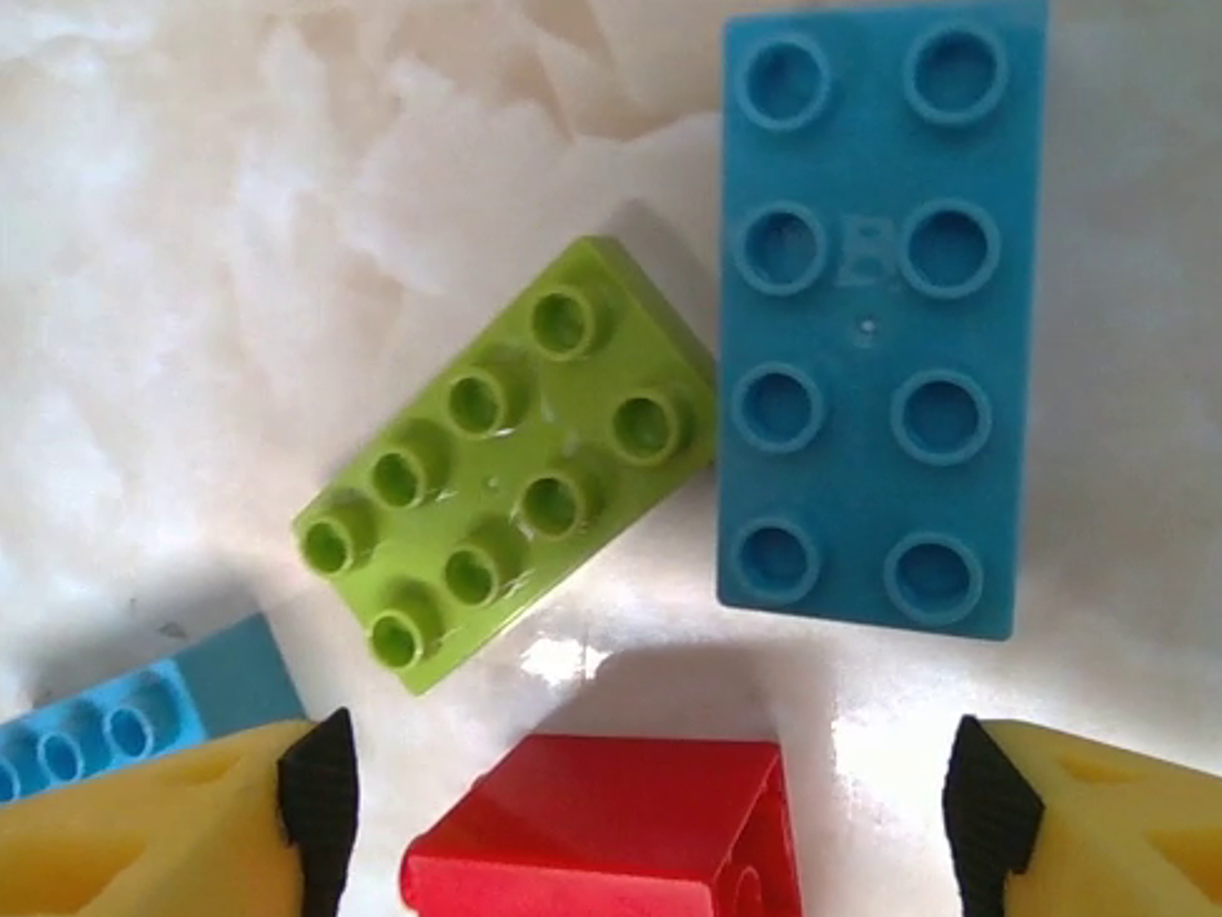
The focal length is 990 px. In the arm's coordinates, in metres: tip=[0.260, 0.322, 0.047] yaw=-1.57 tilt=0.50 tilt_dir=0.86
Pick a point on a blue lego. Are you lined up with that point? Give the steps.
Blue lego: at (887, 314)
Where the gripper would land: (761, 630)
Offset right in the picture ≈ 0.018 m
Offset up in the picture ≈ 0.042 m
Picture right, in the arm's axes = (cos(yaw), sin(yaw)) = (cos(-1.57), sin(-1.57)) = (0.001, -1.000)
Picture up, in the arm's axes = (-sin(yaw), cos(yaw)) = (1.000, 0.001)
Move = offset right · picture right + offset up · picture up = 0.018 · (0.001, -1.000) + 0.042 · (1.000, 0.001) = (0.042, -0.018) m
Target = tip + move = (0.260, 0.322) + (0.042, -0.018) = (0.302, 0.304) m
Length of the move = √(0.042² + (-0.018)²) = 0.046 m
Lined up (within 0.02 m)? 0.046 ≥ 0.02, so no
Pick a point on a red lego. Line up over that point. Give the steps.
Red lego: at (604, 865)
Where the gripper would land: (761, 630)
Offset right in the picture ≈ -0.009 m
Offset up in the picture ≈ -0.017 m
Picture right, in the arm's axes = (cos(yaw), sin(yaw)) = (cos(-1.57), sin(-1.57)) = (0.001, -1.000)
Picture up, in the arm's axes = (-sin(yaw), cos(yaw)) = (1.000, 0.001)
Move = offset right · picture right + offset up · picture up = -0.009 · (0.001, -1.000) + (-0.017) · (1.000, 0.001) = (-0.017, 0.009) m
Target = tip + move = (0.260, 0.322) + (-0.017, 0.009) = (0.243, 0.331) m
Length of the move = √((-0.017)² + 0.009²) = 0.019 m
Lined up already (within 0.02 m)? 0.019 < 0.02, so yes
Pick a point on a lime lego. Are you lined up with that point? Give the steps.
Lime lego: at (514, 459)
Where the gripper would land: (761, 630)
Offset right in the picture ≈ -0.030 m
Offset up in the picture ≈ 0.023 m
Picture right, in the arm's axes = (cos(yaw), sin(yaw)) = (cos(-1.57), sin(-1.57)) = (0.001, -1.000)
Picture up, in the arm's axes = (-sin(yaw), cos(yaw)) = (1.000, 0.001)
Move = offset right · picture right + offset up · picture up = -0.030 · (0.001, -1.000) + 0.023 · (1.000, 0.001) = (0.023, 0.030) m
Target = tip + move = (0.260, 0.322) + (0.023, 0.030) = (0.283, 0.352) m
Length of the move = √(0.023² + 0.030²) = 0.038 m
Lined up (within 0.02 m)? 0.038 ≥ 0.02, so no
